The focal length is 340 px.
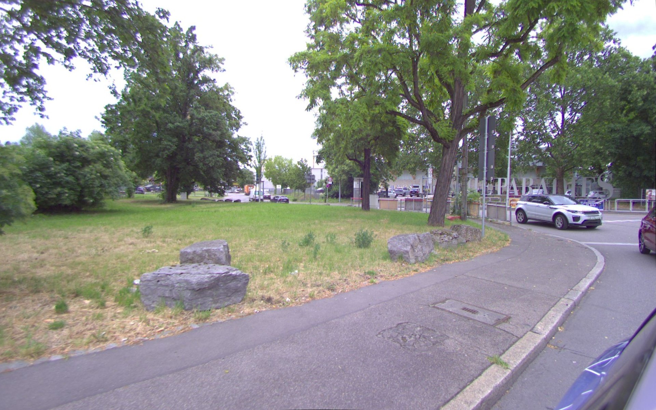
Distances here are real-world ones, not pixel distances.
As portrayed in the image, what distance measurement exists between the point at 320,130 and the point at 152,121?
57.3ft

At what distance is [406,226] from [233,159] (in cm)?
2324

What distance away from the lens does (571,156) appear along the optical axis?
114 ft

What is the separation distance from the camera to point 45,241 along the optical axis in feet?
26.0

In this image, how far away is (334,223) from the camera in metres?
13.1

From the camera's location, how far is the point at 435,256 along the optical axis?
7.07 m

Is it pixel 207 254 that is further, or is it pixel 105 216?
pixel 105 216

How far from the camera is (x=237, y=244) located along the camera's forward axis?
8.04m

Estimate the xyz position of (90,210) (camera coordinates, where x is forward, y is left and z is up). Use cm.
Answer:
(1923, 1326, -50)

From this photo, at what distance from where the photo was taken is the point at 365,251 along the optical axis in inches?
300

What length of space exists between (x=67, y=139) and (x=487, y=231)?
1980 cm

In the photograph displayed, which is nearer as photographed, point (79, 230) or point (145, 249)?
point (145, 249)

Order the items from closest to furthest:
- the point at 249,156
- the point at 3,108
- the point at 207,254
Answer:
the point at 207,254 → the point at 3,108 → the point at 249,156

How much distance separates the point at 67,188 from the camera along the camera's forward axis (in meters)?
16.3

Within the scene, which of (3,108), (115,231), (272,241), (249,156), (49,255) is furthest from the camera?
(249,156)

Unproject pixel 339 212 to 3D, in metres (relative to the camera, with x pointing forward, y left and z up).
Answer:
(20.10, -0.93, -0.65)

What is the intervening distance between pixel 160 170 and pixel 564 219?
29770 mm

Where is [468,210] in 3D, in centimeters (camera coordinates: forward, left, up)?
(1730, -740, -46)

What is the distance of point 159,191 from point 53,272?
91.7ft

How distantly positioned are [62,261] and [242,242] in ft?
11.4

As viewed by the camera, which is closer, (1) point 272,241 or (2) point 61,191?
(1) point 272,241

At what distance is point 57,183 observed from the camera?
16.3m

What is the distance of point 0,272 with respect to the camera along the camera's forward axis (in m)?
5.19
